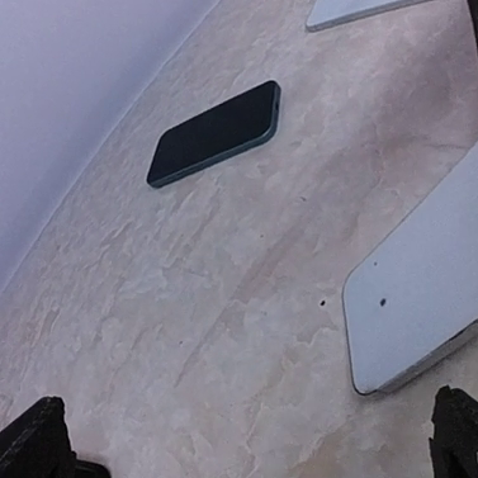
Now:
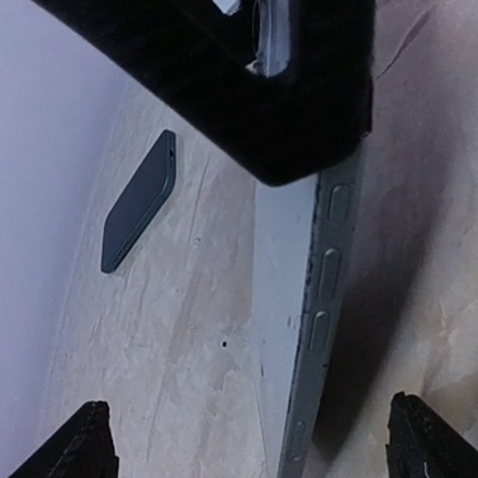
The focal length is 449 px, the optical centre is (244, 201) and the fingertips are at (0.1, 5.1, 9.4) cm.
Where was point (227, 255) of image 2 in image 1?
[341, 226]
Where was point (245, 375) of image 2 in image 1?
[344, 337]
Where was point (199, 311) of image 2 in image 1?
[292, 264]
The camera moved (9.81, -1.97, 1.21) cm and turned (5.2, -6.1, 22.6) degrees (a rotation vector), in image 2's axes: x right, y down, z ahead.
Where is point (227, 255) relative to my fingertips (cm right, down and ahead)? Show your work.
Match in image 1: (341, 226)
Lens distortion: small
Corrected for the turn = (341, 226) rotated by (-5.2, 6.1, -22.6) degrees = (402, 217)
Disparity in x = 402 - 227 = 175 px
Pixels from centre = 402 - 244 = 158 px
Depth = (focal length × move right - pixels from centre × move ahead) / disparity = (449 × 9.81 - 158 × 1.21) / 175 = (4404.69 - 191.18) / 175 = 4213.51 / 175 = 24.1 cm
Right of the camera = (x - centre x) × depth / focal length = (227 - 244) × 24.1 / 449 = -0.9 cm
Down from the camera = (y - centre y) × depth / focal length = (255 - 201) × 24.1 / 449 = 2.9 cm
Offset = (right, down, depth) - fingertips = (-0.9, 2.9, 24.1) - (0.1, 5.1, 9.4) = (-1.0, -2.2, 14.7) cm
Would the fingertips close on that exact spot? no
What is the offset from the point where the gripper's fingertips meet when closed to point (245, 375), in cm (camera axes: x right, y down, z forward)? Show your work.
Match in image 1: (344, 337)
Lens distortion: small
Corrected for the turn = (344, 337) rotated by (-5.2, 6.1, -22.6) degrees = (455, 325)
Disparity in x = 455 - 245 = 210 px
Pixels from centre = 455 - 244 = 211 px
Depth = (focal length × move right - pixels from centre × move ahead) / disparity = (449 × 9.81 - 211 × 1.21) / 210 = (4404.69 - 255.31) / 210 = 4149.38 / 210 = 19.8 cm
Right of the camera ≈ 0.0 cm
Down from the camera ≈ 8.1 cm
Offset = (right, down, depth) - fingertips = (0.0, 8.1, 19.8) - (0.1, 5.1, 9.4) = (-0.1, 3.0, 10.4) cm
Would the fingertips close on that exact spot? no
